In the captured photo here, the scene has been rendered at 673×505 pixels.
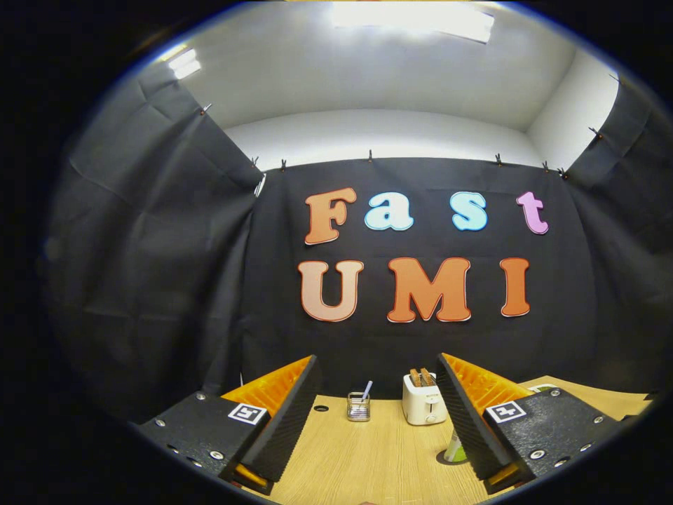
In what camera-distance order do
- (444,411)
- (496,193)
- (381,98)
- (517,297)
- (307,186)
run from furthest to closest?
1. (381,98)
2. (307,186)
3. (496,193)
4. (517,297)
5. (444,411)

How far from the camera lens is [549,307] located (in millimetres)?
694

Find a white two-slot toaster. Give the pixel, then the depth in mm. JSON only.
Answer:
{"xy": [423, 400], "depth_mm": 474}

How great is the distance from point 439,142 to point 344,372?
2.522m

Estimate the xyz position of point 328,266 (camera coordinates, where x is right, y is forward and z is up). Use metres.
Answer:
(-0.037, 1.018, -0.069)

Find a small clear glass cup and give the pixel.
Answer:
[359, 406]

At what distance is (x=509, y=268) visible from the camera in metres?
0.805

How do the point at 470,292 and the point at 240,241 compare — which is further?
the point at 240,241

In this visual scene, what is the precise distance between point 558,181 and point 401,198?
47.34 inches

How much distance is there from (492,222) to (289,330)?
111.0 centimetres

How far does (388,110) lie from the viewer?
2.353m

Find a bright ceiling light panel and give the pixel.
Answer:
(416, 21)

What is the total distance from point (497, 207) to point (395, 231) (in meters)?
0.562

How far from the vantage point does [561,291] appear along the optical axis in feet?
2.291

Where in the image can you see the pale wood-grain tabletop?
(374,456)

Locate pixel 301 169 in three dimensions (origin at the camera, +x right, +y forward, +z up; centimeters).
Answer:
(-23.7, 135.9, 59.6)

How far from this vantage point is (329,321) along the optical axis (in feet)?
3.037

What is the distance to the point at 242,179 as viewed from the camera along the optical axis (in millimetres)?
1177

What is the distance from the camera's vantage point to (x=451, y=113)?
7.054 feet

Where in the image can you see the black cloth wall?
(149, 280)

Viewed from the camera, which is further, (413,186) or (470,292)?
(413,186)

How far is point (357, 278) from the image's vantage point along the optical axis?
956mm
